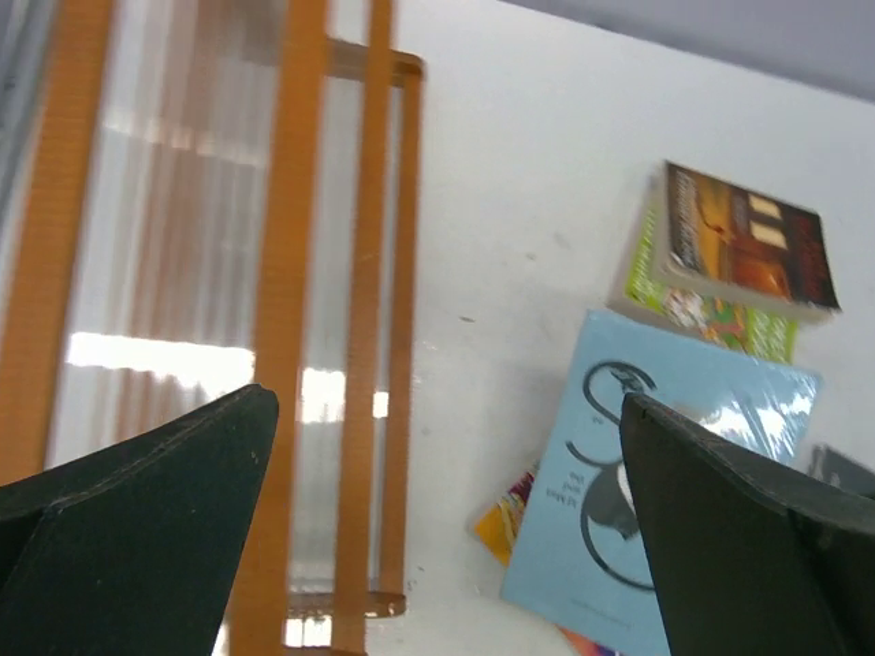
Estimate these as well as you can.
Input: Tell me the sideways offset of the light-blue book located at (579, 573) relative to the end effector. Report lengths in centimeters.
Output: Measured left/right from the fingertips, the light-blue book located at (579, 573) sits 8 cm right.
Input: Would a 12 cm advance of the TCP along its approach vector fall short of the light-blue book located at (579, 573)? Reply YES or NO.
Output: NO
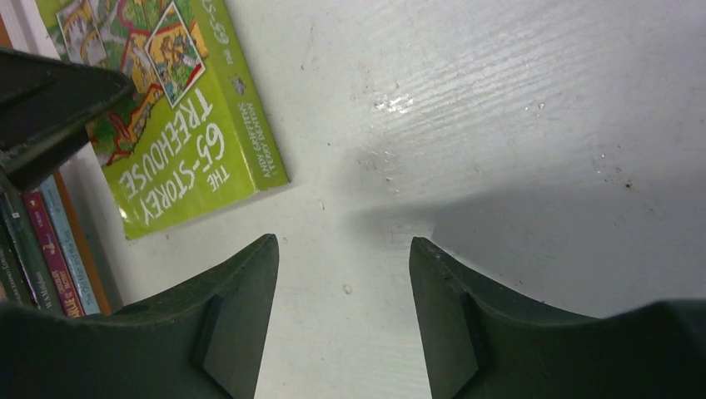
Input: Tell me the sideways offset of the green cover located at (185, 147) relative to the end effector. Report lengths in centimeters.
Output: Measured left/right from the fingertips, the green cover located at (185, 147) sits 9 cm left.
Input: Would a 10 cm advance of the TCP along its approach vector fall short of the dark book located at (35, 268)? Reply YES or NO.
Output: NO
